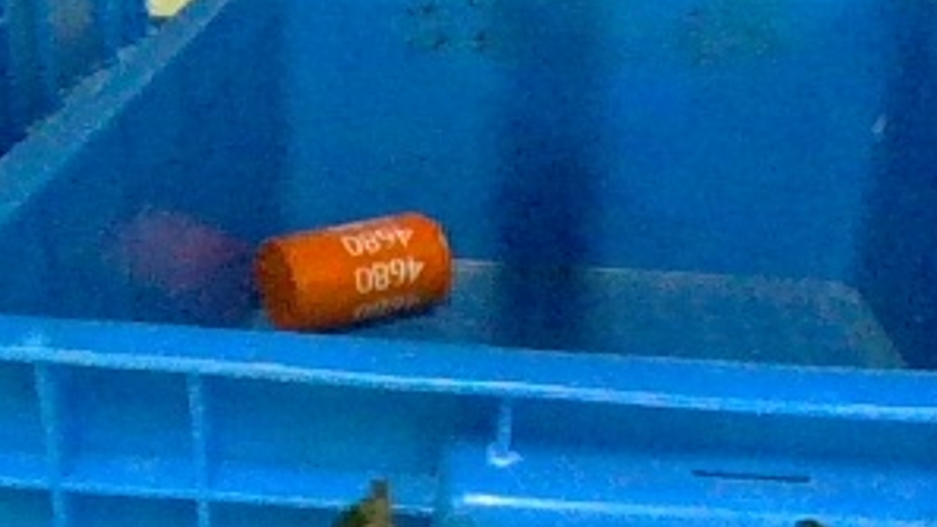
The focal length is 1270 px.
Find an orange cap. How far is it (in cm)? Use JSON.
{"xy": [354, 269], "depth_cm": 56.5}
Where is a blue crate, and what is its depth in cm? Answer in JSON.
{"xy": [654, 411], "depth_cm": 20.7}
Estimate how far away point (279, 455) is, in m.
0.221
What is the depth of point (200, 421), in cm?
21.3
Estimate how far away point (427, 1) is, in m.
0.599
